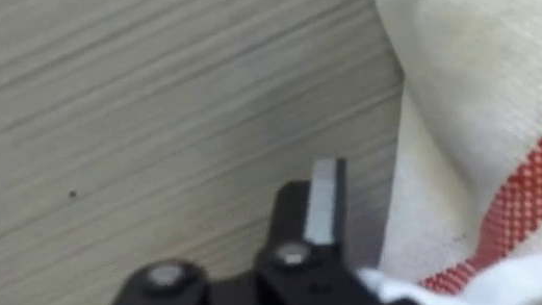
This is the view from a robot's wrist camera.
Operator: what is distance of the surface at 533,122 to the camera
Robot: Around 13.9 cm.
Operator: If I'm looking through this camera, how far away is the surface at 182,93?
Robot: Around 18.9 cm.
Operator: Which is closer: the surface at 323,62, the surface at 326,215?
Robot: The surface at 326,215.
